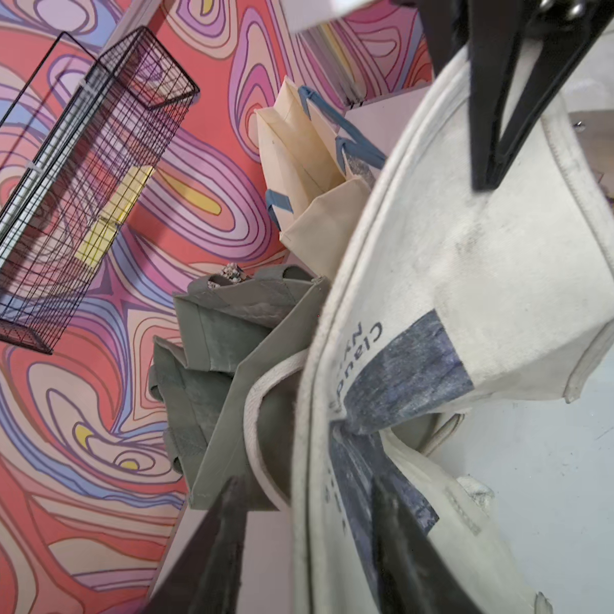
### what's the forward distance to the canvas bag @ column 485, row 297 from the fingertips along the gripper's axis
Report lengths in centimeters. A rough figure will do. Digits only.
10

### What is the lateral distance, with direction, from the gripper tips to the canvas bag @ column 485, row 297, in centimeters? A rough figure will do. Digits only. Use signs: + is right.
9

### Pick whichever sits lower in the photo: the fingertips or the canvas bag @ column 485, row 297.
the fingertips

